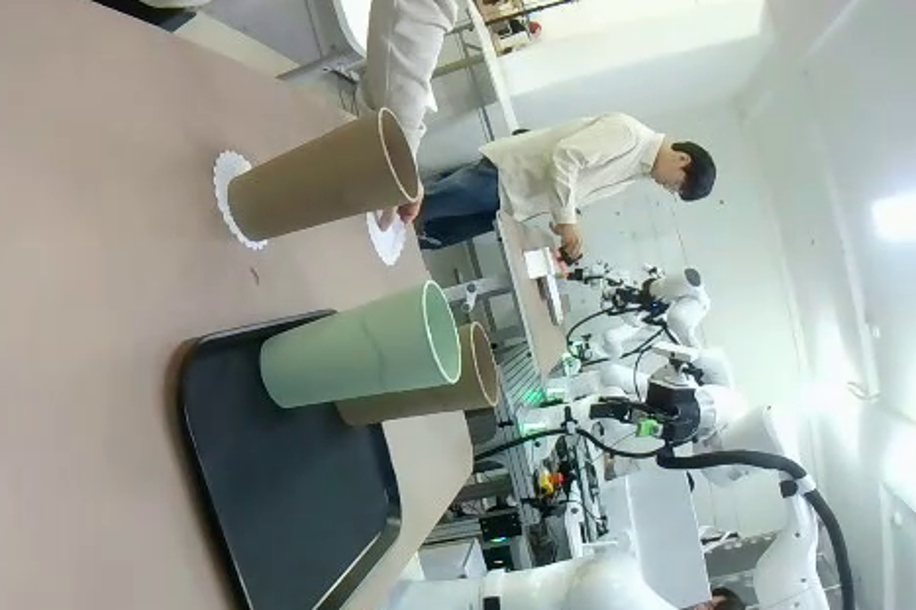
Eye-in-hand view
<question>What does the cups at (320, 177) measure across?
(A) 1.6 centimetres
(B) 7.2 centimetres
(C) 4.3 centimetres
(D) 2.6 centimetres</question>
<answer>B</answer>
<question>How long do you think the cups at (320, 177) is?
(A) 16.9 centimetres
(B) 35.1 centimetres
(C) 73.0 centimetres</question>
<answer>A</answer>
